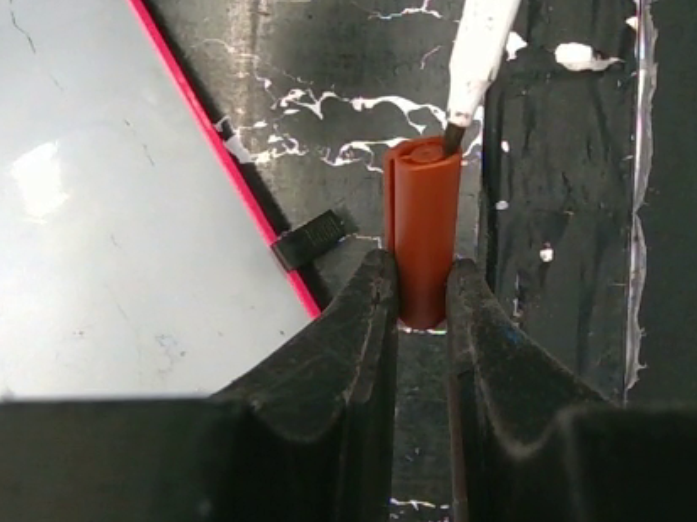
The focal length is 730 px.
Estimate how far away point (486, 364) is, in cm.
8.8
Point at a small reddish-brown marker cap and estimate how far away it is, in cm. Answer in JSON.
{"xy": [422, 171], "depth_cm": 12.3}
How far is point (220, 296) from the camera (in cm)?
26.7
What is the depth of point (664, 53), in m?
0.331
